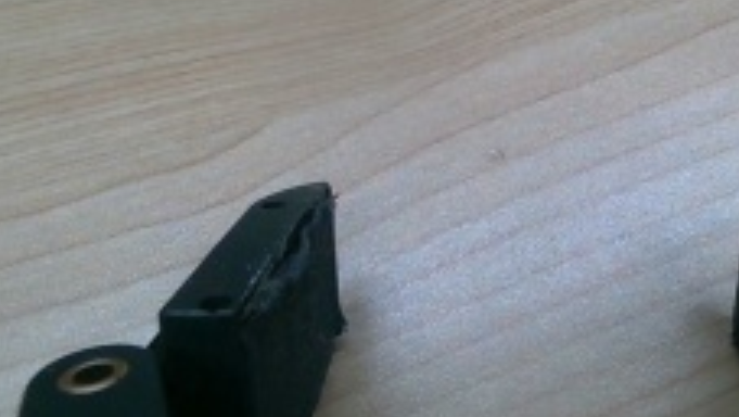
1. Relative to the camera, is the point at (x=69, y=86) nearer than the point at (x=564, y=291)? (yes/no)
no
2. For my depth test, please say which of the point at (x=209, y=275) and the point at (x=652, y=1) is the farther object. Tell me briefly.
The point at (x=652, y=1) is further away.
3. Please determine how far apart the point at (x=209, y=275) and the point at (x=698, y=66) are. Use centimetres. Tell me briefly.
I'd say 9.8 cm.
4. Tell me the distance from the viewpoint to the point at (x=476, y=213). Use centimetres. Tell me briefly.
That's 11.5 cm.
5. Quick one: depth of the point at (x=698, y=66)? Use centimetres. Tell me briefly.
The camera is 12.4 cm from the point at (x=698, y=66).
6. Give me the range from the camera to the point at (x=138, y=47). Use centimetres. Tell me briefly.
Maybe 14.2 cm.
